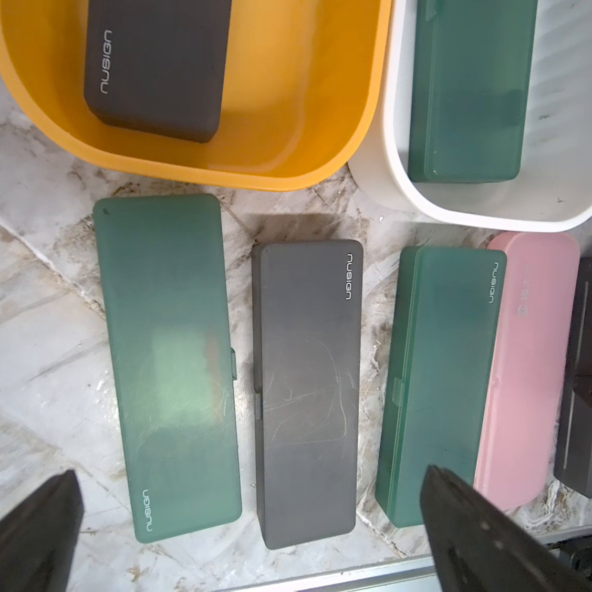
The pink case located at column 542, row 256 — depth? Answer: Close to 26.2 centimetres.
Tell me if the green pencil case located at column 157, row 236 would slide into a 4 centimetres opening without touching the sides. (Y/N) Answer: N.
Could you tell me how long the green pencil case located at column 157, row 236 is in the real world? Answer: Best guess, 19.1 centimetres.
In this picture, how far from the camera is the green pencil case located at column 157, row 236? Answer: 19.3 centimetres or so.
